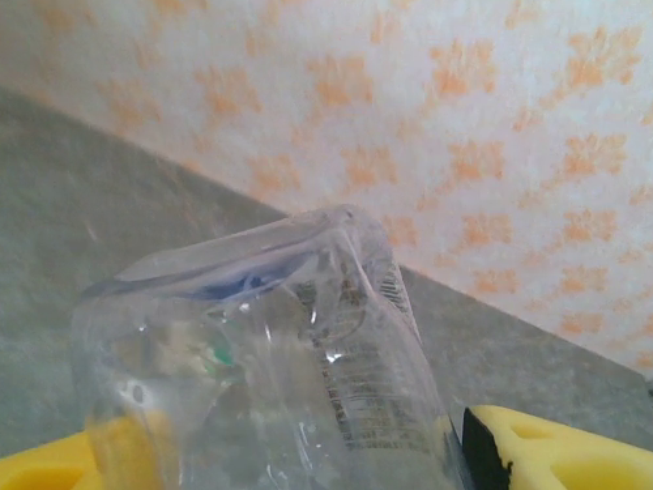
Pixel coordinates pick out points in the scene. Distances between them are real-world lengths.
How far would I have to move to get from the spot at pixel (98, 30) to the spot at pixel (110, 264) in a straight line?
~7.2 inches
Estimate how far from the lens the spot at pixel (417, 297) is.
~22.3 inches
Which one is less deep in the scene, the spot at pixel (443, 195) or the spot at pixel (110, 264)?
the spot at pixel (110, 264)
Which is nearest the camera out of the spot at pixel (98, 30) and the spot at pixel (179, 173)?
the spot at pixel (98, 30)
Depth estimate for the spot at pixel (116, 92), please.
~17.2 inches
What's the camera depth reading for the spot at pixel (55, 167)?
~16.5 inches
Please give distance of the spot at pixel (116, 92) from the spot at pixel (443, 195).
~12.2 inches
